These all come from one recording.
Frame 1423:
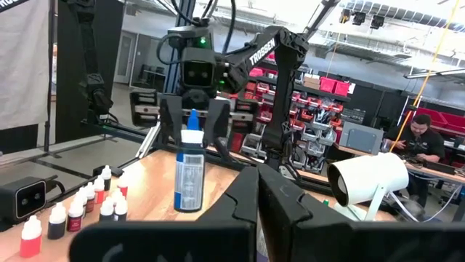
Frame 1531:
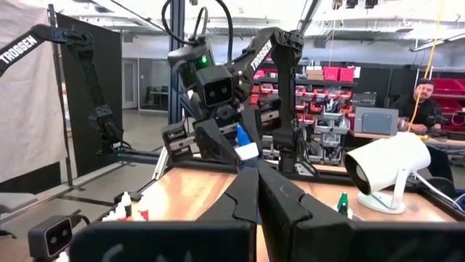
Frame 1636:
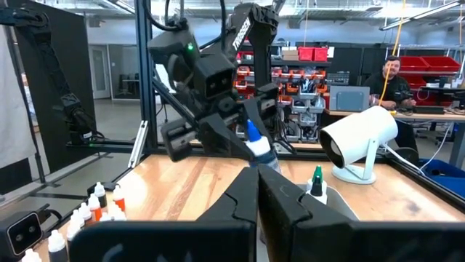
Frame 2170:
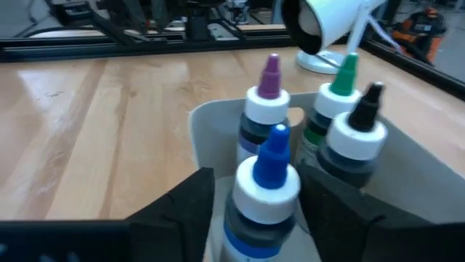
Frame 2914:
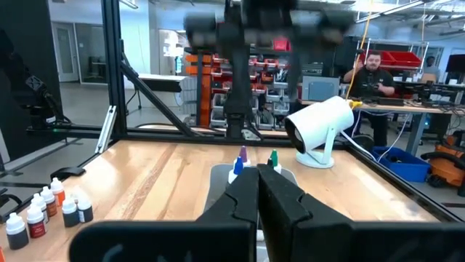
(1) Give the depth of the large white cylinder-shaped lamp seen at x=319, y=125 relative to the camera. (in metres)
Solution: 0.58 meters
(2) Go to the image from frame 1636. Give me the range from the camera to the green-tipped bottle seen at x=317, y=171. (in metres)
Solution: 0.33 meters
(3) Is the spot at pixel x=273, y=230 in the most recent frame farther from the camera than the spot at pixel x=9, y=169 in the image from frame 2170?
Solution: nope
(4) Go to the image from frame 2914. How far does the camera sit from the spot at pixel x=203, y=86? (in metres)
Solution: 2.51 meters
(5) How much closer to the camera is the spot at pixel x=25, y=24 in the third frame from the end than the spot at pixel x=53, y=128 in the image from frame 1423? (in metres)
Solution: 1.68 meters
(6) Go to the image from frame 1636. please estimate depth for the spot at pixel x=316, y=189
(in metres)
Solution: 0.31 meters
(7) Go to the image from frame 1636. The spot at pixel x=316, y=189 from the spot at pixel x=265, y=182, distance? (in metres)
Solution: 0.25 meters
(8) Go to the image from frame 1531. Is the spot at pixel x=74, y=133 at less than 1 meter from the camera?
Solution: nope
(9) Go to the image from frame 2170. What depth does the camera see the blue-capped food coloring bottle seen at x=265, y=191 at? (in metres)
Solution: 0.09 meters
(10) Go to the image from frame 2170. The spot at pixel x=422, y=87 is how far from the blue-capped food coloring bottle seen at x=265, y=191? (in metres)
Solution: 0.44 meters
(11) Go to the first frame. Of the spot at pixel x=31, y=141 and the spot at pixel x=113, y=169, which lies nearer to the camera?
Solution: the spot at pixel x=113, y=169
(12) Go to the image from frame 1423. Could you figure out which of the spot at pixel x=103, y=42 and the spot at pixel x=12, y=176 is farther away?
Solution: the spot at pixel x=103, y=42
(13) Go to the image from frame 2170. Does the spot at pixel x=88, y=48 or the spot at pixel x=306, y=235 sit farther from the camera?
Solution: the spot at pixel x=88, y=48
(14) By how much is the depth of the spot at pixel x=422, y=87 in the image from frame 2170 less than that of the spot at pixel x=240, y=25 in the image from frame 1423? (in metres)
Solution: 3.58 meters
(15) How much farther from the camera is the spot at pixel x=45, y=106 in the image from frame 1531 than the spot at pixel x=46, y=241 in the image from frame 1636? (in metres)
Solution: 1.63 meters
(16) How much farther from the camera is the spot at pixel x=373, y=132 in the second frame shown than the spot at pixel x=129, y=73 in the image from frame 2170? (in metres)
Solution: 1.66 meters
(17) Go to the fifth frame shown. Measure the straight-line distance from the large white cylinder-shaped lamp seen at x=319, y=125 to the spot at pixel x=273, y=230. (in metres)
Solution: 0.55 meters
